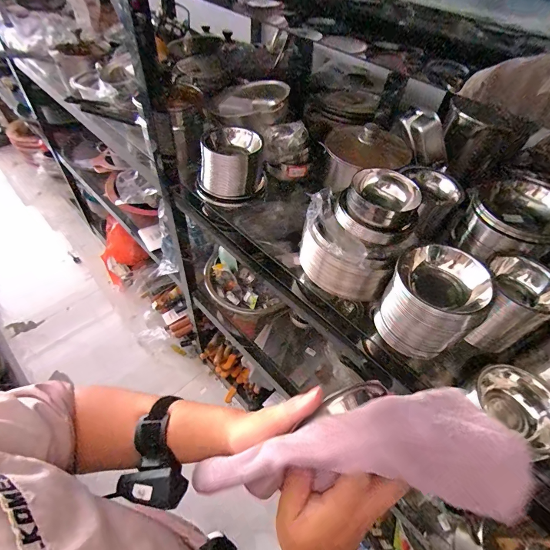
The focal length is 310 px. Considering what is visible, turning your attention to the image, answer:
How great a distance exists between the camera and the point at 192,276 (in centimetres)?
122.3

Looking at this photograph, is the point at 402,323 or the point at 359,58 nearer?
the point at 402,323

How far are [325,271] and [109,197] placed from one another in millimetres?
1270

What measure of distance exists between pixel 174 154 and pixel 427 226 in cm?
66.1

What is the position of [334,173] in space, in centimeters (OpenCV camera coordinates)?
(15.1, -25.7, 79.7)

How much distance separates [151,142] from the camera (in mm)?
829

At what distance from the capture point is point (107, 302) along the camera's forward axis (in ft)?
6.254

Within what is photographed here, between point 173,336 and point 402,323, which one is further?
point 173,336

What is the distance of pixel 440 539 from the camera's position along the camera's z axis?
2.849 feet

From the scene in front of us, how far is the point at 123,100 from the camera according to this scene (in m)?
0.864

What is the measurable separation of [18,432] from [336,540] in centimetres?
28.5

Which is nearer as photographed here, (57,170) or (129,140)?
(129,140)

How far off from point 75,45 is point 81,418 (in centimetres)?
130.3

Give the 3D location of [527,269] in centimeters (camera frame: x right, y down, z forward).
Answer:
(39.9, -0.9, 49.6)

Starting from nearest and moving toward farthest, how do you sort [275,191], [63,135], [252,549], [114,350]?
1. [275,191]
2. [252,549]
3. [114,350]
4. [63,135]

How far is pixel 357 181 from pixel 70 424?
521mm

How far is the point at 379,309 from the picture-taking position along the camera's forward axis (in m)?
0.527

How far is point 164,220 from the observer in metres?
1.143

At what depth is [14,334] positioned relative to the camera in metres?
1.753

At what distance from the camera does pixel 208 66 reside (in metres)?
0.907

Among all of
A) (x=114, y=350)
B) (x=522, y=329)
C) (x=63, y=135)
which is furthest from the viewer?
(x=63, y=135)

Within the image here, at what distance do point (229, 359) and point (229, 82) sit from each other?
1.109 metres

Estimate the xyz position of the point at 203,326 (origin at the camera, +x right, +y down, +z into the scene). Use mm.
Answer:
(-354, 255, 1558)
